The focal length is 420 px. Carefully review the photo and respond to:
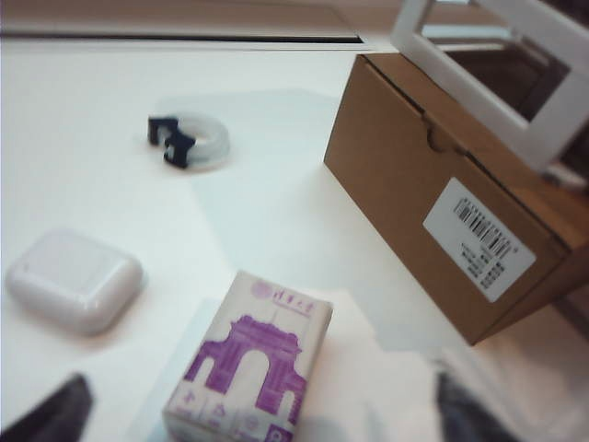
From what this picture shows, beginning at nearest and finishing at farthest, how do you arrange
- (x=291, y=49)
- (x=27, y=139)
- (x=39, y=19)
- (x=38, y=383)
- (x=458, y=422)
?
(x=458, y=422), (x=38, y=383), (x=27, y=139), (x=39, y=19), (x=291, y=49)

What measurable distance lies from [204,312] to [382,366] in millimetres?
99

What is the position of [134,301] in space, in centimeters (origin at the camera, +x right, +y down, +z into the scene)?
(-8.7, 4.1, 21.8)

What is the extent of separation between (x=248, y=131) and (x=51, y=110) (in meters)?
0.14

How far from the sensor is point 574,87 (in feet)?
0.62

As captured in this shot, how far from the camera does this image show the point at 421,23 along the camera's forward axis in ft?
0.89

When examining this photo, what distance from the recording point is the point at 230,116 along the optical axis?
34.7 centimetres

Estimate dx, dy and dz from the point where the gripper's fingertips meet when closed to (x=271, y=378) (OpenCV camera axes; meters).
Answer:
(-0.004, 0.028, 0.081)

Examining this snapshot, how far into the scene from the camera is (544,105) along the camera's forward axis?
0.682ft

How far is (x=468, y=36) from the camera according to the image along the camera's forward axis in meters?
0.26

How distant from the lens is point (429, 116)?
0.23m

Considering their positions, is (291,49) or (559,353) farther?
(291,49)

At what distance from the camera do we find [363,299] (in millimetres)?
250

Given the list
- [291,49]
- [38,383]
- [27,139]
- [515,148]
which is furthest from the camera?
[291,49]

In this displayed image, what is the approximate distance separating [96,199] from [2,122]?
0.10 metres

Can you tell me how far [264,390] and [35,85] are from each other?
29.1 centimetres

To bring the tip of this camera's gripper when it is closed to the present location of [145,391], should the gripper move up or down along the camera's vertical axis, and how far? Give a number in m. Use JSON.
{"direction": "down", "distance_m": 0.039}

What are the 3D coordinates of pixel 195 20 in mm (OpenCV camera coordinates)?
(-113, -213, 445)

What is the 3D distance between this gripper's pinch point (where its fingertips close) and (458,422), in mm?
42

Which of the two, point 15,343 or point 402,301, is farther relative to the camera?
point 402,301

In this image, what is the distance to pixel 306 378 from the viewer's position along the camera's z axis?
0.18m

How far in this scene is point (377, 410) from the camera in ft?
0.68

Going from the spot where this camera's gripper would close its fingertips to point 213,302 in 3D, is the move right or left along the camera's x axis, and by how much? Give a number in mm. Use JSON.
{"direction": "left", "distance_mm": 39}

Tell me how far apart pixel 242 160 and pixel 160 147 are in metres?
0.06

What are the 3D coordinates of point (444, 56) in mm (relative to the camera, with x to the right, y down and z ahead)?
(87, -101, 257)

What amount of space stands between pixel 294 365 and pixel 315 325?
0.074 ft

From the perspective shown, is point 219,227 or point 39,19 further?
point 39,19
